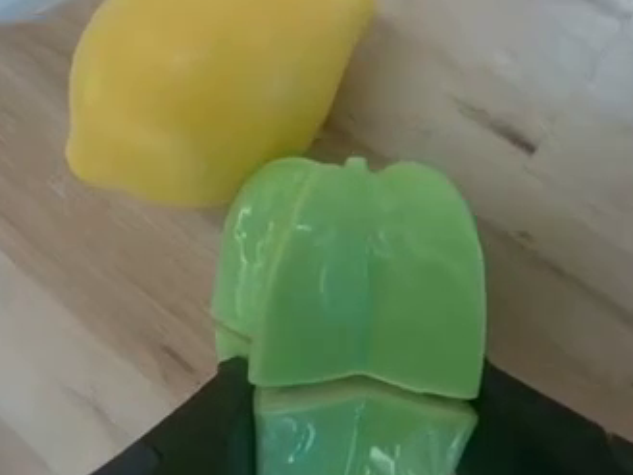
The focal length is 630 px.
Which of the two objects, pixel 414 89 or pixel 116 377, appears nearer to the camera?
pixel 414 89

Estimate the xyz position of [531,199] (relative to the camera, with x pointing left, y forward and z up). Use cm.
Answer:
(-4.1, 12.0, 0.7)

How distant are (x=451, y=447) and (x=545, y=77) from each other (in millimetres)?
70

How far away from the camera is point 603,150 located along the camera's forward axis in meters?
0.115

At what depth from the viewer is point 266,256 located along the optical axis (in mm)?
94

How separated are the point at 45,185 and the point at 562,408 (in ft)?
0.442

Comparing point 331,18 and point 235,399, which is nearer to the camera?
point 235,399

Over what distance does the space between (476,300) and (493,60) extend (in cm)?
5.4

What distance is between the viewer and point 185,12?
0.334ft

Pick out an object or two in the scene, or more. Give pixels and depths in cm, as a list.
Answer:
- light-green toy vegetable (349, 299): 8.8 cm
- yellow lemon (206, 79): 10.2 cm

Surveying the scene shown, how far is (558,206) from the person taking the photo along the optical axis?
11.8 centimetres

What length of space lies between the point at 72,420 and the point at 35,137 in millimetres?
76

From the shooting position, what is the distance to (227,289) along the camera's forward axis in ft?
0.332

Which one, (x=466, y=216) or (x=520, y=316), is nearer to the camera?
(x=466, y=216)

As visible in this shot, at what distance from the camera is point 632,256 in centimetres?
11.4

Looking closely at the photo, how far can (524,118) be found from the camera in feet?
0.391

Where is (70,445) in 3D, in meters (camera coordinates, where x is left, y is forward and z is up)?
(0.068, 0.165, -0.057)

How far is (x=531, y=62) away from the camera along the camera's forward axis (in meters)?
0.118
